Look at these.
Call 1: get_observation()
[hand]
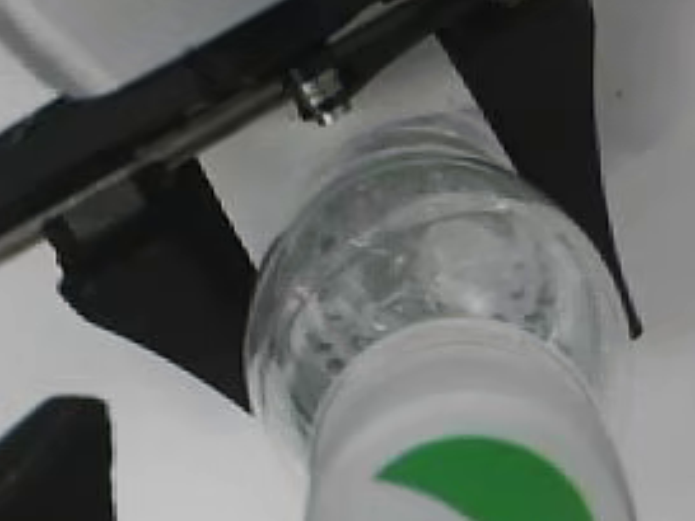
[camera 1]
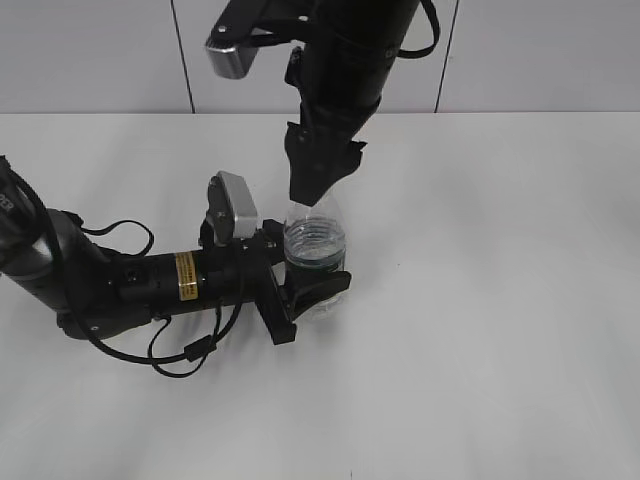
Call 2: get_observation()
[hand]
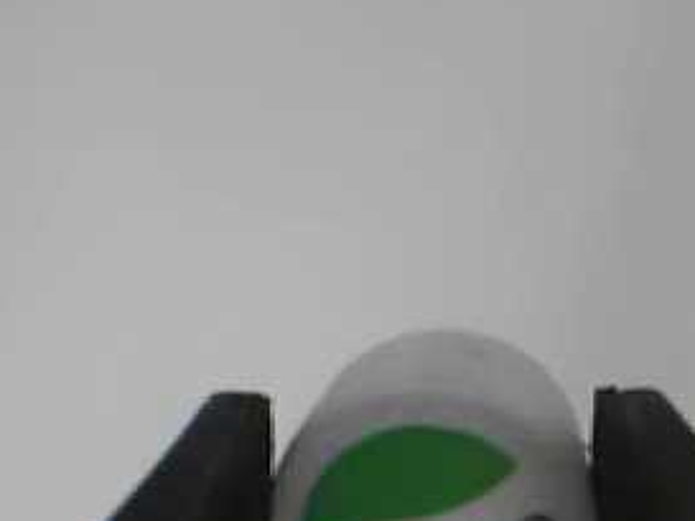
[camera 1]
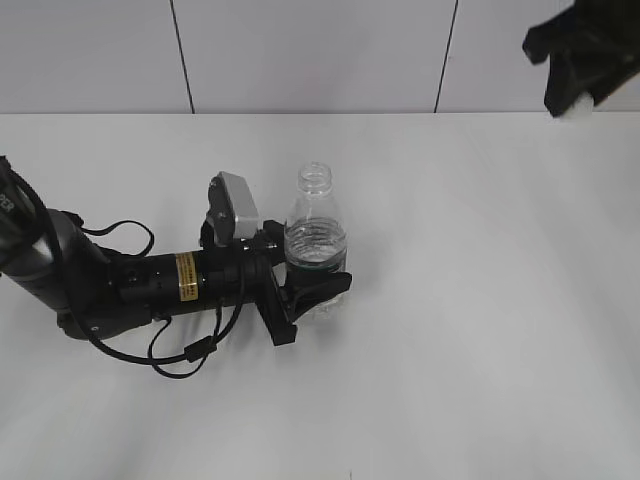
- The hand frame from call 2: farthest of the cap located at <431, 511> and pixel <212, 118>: pixel <212, 118>
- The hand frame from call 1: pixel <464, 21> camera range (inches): 7.7
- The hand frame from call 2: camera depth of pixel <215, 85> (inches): 12.0
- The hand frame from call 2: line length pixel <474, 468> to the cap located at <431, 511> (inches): 0.2
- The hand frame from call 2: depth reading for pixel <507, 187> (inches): 12.1
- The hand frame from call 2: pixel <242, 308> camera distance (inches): 12.4
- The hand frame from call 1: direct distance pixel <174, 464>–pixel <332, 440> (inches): 7.3
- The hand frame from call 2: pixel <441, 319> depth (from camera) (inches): 12.4
